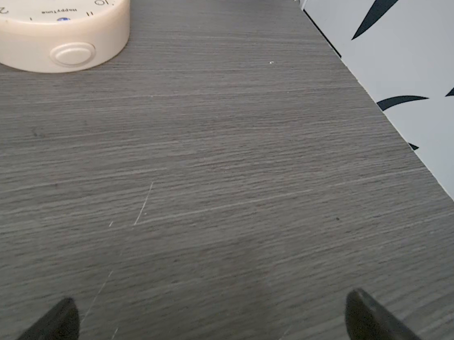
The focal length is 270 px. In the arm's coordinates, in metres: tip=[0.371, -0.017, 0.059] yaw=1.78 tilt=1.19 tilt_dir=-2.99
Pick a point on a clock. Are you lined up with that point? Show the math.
Clock: at (42, 1)
Going straight down, the gripper lands at: (201, 326)
Gap right in the image ≈ -0.137 m
Gap up in the image ≈ 0.196 m
Image right, in the arm's axes = (cos(yaw), sin(yaw)) = (cos(1.78), sin(1.78)) = (-0.208, 0.978)
Image up, in the arm's axes = (-sin(yaw), cos(yaw)) = (-0.978, -0.208)
Move = gap right × image right + gap up × image up = -0.137 × (-0.208, 0.978) + 0.196 × (-0.978, -0.208) = (-0.163, -0.175) m
Goal = tip + move = (0.371, -0.017) + (-0.163, -0.175) = (0.208, -0.192) m
Length of the move = √((-0.163)² + (-0.175)²) = 0.239 m
Lined up (within 0.02 m)? 0.239 ≥ 0.02, so no
